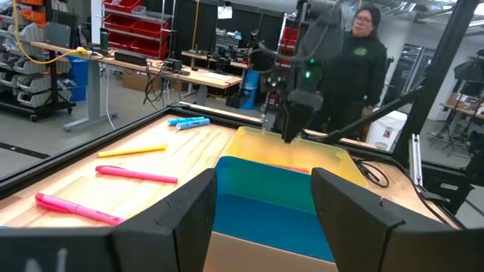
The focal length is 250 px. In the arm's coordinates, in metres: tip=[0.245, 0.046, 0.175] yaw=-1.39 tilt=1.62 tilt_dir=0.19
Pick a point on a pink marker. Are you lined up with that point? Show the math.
Pink marker: at (49, 202)
Where the gripper would land if lowered straight down: below the picture
Gap right in the picture: about -0.238 m
Gap up in the picture: about 0.180 m
Picture right, in the arm's axes = (cos(yaw), sin(yaw)) = (cos(-1.39), sin(-1.39)) = (0.180, -0.984)
Picture up, in the arm's axes = (-sin(yaw), cos(yaw)) = (0.984, 0.180)
Move = gap right * picture right + gap up * picture up = -0.238 * (0.180, -0.984) + 0.180 * (0.984, 0.180) = (0.134, 0.267) m
Target = tip + move = (0.245, 0.046) + (0.134, 0.267) = (0.379, 0.313) m
Length of the move = sqrt(0.134^2 + 0.267^2) = 0.299 m
Lined up (within 0.02 m)? 0.299 >= 0.02, so no
